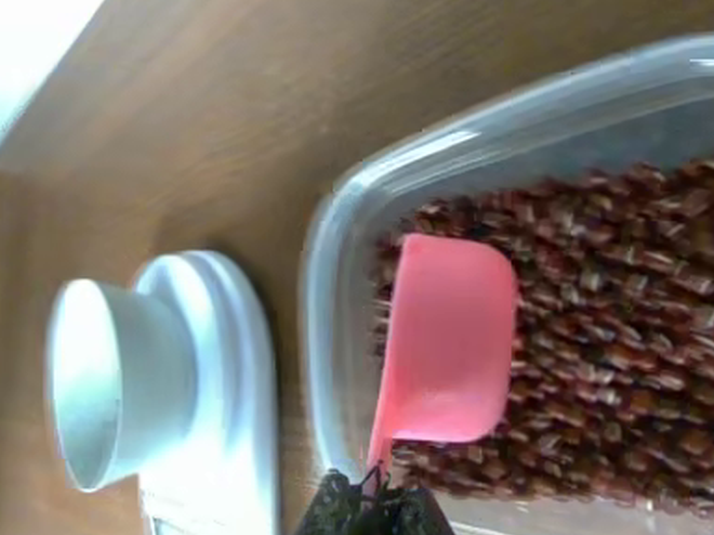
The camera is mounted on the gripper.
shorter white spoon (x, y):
not in this picture
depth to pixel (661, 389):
15 centimetres
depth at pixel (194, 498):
38 centimetres
